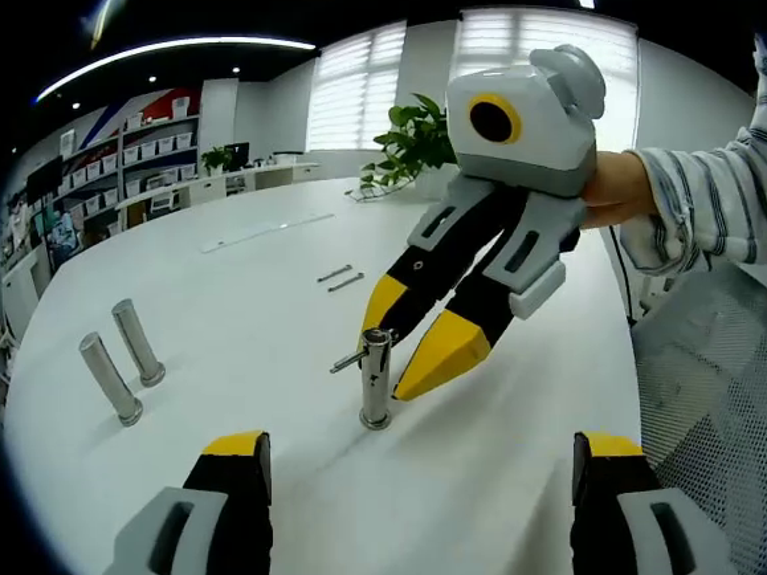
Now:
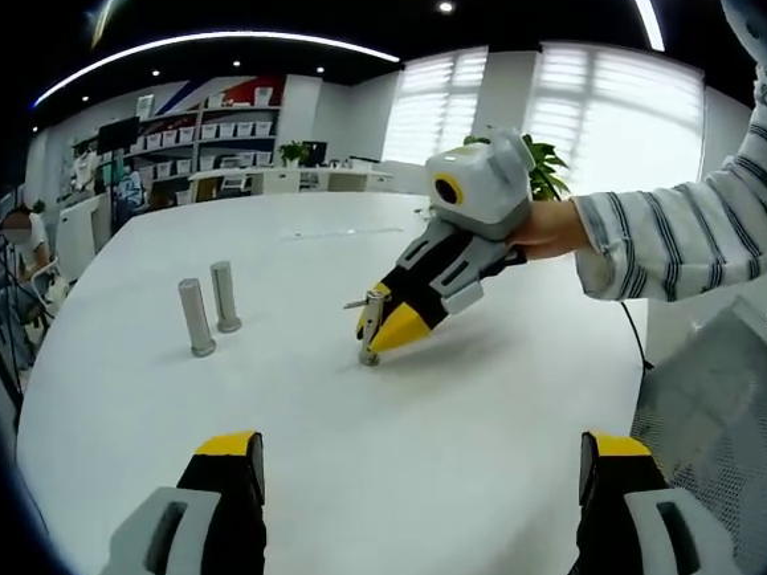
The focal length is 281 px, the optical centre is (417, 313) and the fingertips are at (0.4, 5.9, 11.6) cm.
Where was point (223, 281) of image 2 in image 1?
[128, 325]
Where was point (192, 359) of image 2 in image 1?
[119, 431]
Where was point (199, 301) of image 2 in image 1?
[106, 358]
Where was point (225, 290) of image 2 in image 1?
[135, 335]
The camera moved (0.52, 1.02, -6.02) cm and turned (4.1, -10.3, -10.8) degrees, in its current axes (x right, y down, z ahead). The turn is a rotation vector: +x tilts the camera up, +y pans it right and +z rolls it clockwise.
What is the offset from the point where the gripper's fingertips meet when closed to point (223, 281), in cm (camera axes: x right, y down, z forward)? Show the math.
Same point in image 1: (128, 325)
Lens distortion: too large to triangulate
Depth by eye ≈ 20.2 cm
Right of the camera ≈ -17.0 cm
Down from the camera ≈ -2.8 cm
From the fingertips = (right, down, depth) - fingertips = (-17.0, -2.8, 20.2) - (0.4, 5.9, 11.6) = (-17.4, -8.7, 8.6) cm
Between the fingers? no
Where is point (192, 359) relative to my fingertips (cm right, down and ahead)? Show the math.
Same point in image 1: (119, 431)
Lens distortion: too large to triangulate
Depth by eye ≈ 18.2 cm
Right of the camera ≈ -19.3 cm
Down from the camera ≈ 3.9 cm
From the fingertips = (right, down, depth) - fingertips = (-19.3, 3.9, 18.2) - (0.4, 5.9, 11.6) = (-19.7, -2.0, 6.6) cm
Between the fingers? no
